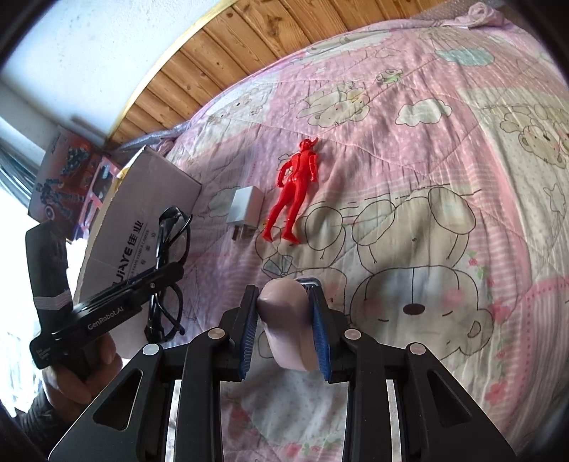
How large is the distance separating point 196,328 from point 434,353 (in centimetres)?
22.5

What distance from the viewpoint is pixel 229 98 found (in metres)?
0.471

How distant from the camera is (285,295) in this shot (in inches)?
4.10

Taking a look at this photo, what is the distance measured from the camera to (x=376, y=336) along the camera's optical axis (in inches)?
4.77

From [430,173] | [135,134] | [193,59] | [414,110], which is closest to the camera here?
[430,173]

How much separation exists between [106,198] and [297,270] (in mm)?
460

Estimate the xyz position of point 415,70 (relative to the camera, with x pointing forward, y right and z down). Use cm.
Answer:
(18.6, 17.7, -21.8)

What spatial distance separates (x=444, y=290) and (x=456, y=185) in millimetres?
80

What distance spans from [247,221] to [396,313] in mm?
157

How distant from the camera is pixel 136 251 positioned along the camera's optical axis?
0.824ft

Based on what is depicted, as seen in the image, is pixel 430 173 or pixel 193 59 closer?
pixel 430 173

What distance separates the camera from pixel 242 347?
7.4 cm

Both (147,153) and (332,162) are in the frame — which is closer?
(332,162)

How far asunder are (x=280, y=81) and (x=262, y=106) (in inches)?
3.69

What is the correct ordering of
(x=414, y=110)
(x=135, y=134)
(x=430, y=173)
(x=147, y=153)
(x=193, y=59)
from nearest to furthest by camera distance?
(x=430, y=173) < (x=414, y=110) < (x=147, y=153) < (x=193, y=59) < (x=135, y=134)

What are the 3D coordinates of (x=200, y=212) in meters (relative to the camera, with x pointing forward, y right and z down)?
(0.306, -0.119, -0.034)

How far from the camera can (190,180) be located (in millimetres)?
320

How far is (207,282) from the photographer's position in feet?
0.771

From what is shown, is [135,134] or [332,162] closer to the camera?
[332,162]

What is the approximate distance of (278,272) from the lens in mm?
186

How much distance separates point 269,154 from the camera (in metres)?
0.268

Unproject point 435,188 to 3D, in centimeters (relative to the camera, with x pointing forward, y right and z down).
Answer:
(13.3, 11.6, -3.5)

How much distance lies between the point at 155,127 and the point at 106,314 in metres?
0.731
